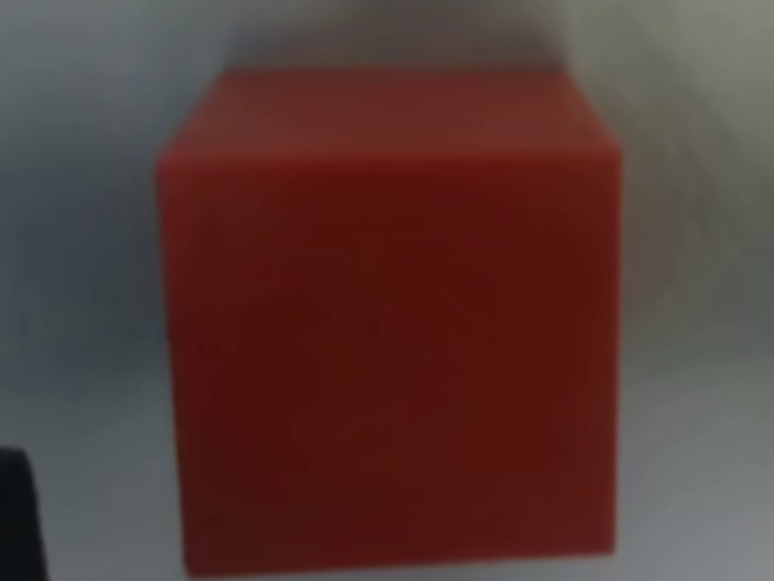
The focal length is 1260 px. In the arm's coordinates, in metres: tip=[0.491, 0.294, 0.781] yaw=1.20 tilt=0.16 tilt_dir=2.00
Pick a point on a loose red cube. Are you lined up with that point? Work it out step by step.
Loose red cube: pixel (388, 319)
Going straight down, the gripper lands at: (535, 488)
Offset right in the picture ≈ -0.014 m
Offset up in the picture ≈ 0.020 m
Picture right, in the arm's axes = (cos(yaw), sin(yaw)) = (cos(1.20), sin(1.20)) = (0.362, 0.932)
Picture up, in the arm's axes = (-sin(yaw), cos(yaw)) = (-0.932, 0.362)
Move = offset right × picture right + offset up × picture up = -0.014 × (0.362, 0.932) + 0.020 × (-0.932, 0.362) = (-0.024, -0.006) m
Goal = tip + move = (0.491, 0.294) + (-0.024, -0.006) = (0.467, 0.288) m
Distance to move = √((-0.024)² + (-0.006)²) = 0.025 m
Lined up (within 0.02 m)? 0.025 ≥ 0.02, so no
